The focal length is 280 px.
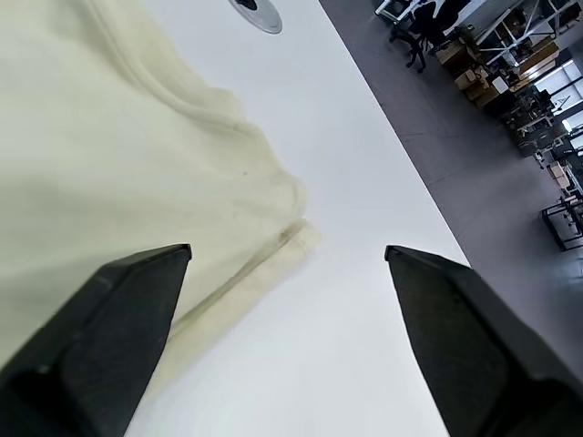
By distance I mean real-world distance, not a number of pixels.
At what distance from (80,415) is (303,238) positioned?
0.438ft

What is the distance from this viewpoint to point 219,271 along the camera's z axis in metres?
0.13

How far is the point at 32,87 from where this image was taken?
0.350 ft

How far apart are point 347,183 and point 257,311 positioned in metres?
0.14

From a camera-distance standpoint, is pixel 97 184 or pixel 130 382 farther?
pixel 97 184

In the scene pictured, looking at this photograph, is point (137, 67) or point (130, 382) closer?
point (130, 382)

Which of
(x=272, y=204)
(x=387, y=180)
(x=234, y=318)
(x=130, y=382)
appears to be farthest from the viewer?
(x=387, y=180)

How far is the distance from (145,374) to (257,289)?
0.07m

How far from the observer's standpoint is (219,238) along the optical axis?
0.13m

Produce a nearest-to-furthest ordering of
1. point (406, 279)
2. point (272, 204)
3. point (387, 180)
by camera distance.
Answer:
point (406, 279) → point (272, 204) → point (387, 180)

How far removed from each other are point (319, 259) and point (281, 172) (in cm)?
6.2

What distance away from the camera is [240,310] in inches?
5.06

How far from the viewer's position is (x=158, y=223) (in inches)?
4.59

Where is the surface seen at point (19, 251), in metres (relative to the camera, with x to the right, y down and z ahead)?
(-0.085, 0.006, 0.086)

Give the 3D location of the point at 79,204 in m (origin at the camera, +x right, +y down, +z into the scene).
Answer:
(-0.077, -0.011, 0.101)

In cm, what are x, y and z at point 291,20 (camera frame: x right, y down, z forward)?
(0.0, -21.7, 28.2)

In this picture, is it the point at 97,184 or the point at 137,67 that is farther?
the point at 137,67

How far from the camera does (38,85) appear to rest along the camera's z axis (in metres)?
0.11

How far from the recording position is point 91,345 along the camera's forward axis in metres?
0.05

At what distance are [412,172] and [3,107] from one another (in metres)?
0.33

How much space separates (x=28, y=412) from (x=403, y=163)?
33.5 centimetres

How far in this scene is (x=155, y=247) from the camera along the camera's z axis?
11.3 cm

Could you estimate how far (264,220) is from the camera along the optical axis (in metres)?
0.15
